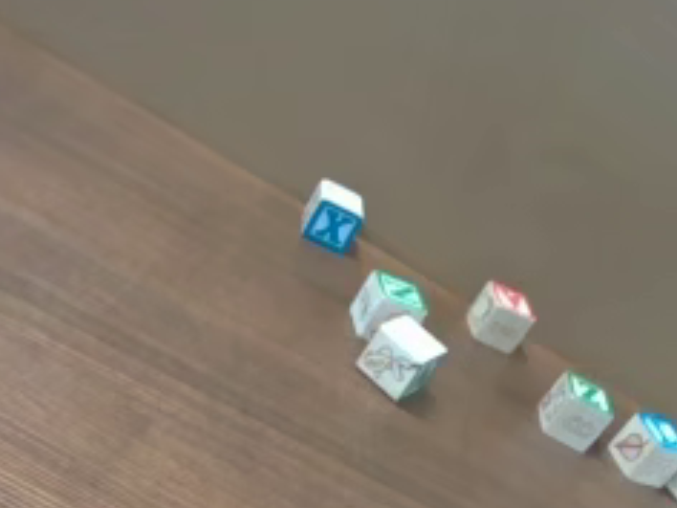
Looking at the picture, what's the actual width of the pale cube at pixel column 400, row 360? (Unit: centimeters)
3.7 cm
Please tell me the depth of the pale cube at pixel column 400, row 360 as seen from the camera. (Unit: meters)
0.476 m
